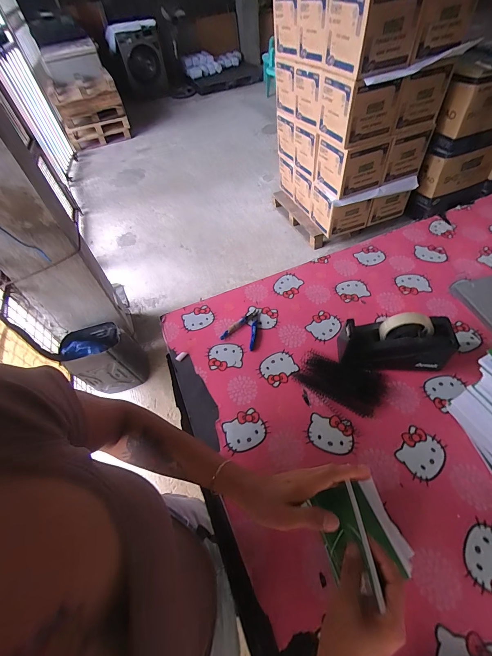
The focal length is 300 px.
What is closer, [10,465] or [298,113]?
[10,465]

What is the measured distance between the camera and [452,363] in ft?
2.08

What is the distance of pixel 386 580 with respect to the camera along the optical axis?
12.60 inches

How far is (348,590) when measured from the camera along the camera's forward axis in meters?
0.33

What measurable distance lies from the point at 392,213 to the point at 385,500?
240.2 cm

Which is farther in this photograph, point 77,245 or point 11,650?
point 77,245

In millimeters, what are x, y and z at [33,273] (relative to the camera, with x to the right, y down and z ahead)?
(-941, -242, 1316)

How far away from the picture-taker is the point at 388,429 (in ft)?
1.84

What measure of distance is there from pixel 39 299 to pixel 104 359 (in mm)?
429

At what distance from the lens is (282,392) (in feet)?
2.07

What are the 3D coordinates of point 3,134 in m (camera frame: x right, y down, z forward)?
(-0.846, -0.676, 1.035)

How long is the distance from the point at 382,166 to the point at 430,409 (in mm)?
1960

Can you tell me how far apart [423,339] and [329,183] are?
184.5 cm

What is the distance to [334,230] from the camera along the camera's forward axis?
7.417 ft

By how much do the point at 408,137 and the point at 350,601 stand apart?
2.39 metres

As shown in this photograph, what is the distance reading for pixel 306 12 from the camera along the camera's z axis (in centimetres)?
182.2

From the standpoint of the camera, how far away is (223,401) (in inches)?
24.85

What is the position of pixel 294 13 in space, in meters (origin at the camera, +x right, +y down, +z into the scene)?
(0.329, -2.122, 2.001)

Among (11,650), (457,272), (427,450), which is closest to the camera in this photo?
(11,650)

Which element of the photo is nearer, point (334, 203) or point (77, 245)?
point (77, 245)

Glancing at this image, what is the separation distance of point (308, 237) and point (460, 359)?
6.320ft

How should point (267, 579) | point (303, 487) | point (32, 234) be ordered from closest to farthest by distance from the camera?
1. point (303, 487)
2. point (267, 579)
3. point (32, 234)

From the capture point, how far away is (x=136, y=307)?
7.172 ft
